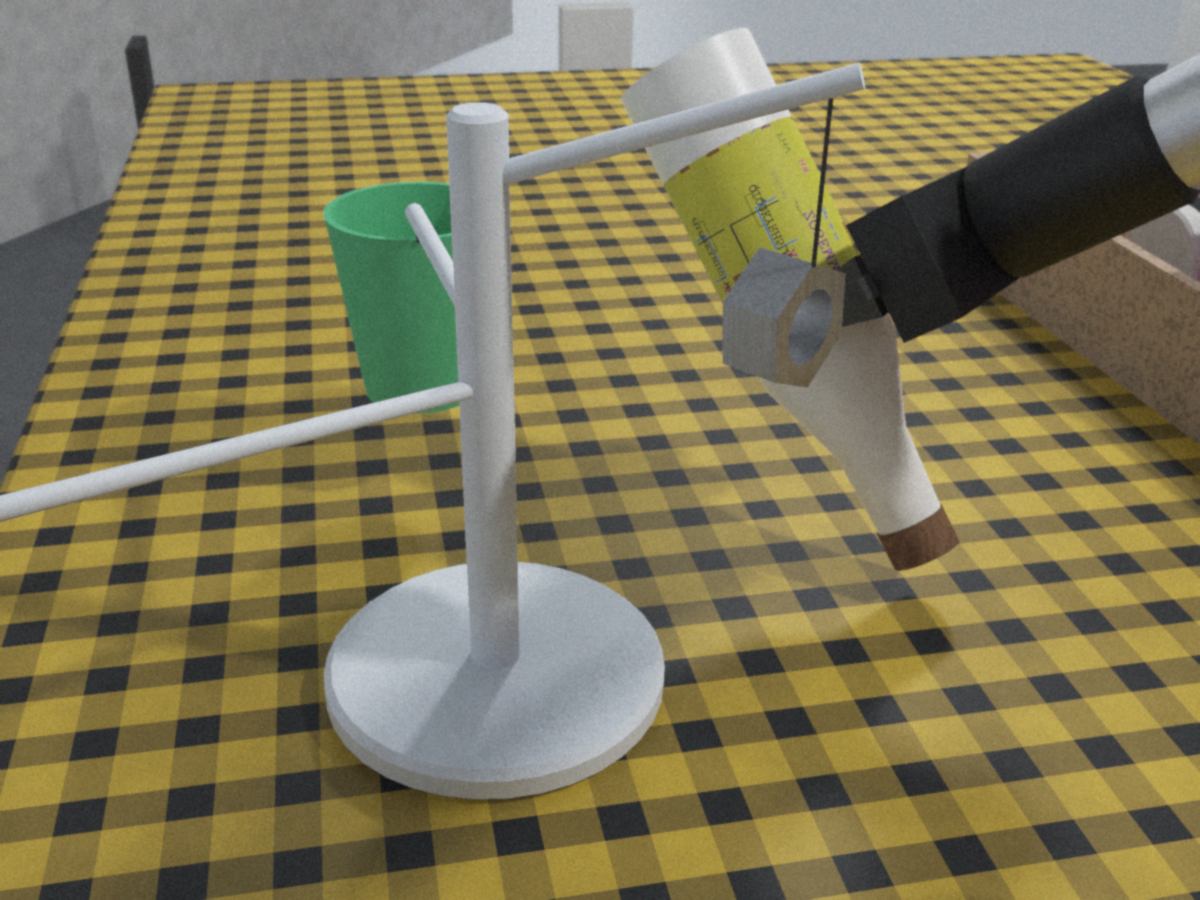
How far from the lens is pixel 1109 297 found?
0.74m

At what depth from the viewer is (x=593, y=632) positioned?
0.51 meters

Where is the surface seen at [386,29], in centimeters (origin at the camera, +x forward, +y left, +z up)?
(482.1, 80.7, 158.9)

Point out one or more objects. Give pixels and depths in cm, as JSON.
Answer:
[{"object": "nut", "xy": [772, 314], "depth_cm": 38.6}]

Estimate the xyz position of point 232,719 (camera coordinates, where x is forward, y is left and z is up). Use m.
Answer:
(0.480, 0.138, -0.101)

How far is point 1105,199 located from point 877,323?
0.11 m

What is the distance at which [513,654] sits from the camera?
19.17 inches

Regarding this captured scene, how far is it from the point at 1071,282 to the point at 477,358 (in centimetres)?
48.4

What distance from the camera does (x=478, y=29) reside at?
544.8 centimetres

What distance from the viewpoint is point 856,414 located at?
1.712ft

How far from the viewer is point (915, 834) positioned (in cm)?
43.6

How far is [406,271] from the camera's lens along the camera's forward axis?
538 millimetres

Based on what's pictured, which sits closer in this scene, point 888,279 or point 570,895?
point 570,895

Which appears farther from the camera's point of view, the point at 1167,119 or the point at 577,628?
the point at 577,628

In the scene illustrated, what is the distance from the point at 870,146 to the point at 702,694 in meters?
0.77

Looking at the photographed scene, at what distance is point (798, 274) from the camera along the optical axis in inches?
15.37

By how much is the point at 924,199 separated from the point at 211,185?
72.6cm

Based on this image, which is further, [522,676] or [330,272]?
[330,272]
